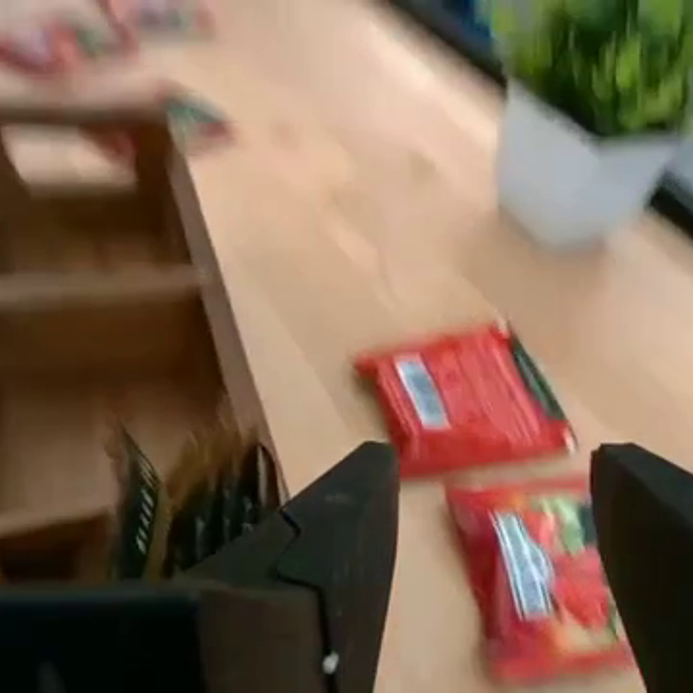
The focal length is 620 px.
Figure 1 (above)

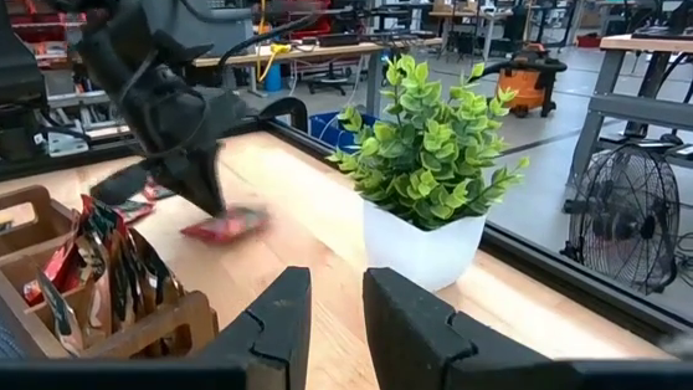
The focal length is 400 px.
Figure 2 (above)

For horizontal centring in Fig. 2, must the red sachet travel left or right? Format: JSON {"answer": "right"}
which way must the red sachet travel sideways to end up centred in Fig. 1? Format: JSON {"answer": "left"}
